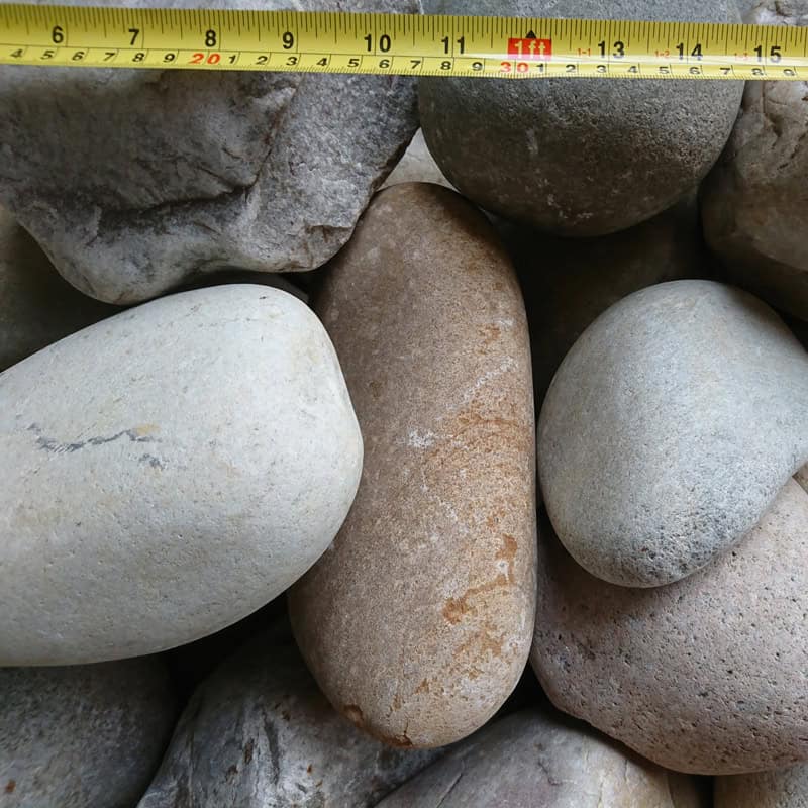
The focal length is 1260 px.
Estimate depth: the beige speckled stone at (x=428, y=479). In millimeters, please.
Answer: approx. 416 millimeters
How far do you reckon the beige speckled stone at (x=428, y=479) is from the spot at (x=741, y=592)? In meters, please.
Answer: approx. 0.106 meters
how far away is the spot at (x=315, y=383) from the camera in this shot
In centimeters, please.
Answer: approx. 38.1 centimeters
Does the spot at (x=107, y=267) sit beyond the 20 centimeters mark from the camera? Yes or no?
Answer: yes
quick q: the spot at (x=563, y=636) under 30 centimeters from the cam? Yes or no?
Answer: no
